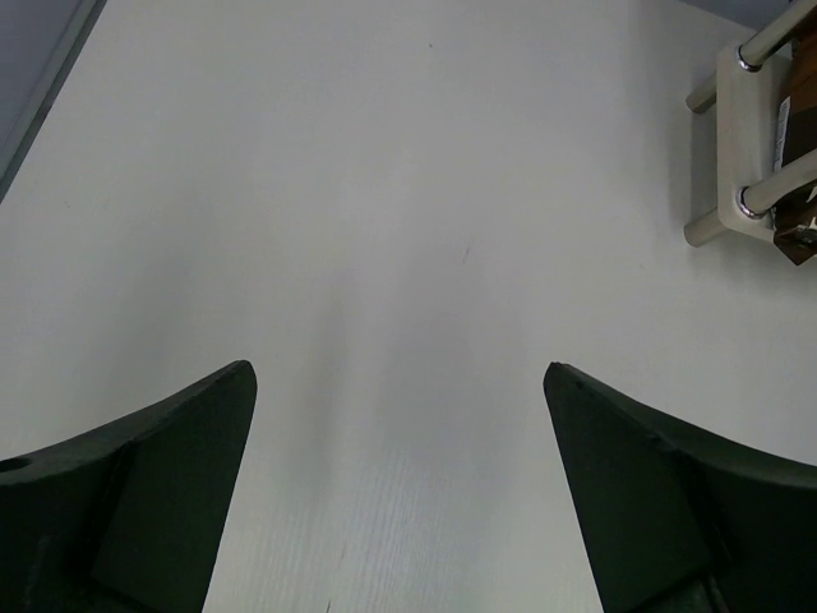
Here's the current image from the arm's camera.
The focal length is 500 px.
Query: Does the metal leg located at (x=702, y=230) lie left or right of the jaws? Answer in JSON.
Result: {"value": "right"}
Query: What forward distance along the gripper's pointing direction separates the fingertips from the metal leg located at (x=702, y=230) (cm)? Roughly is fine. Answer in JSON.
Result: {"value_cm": 27}
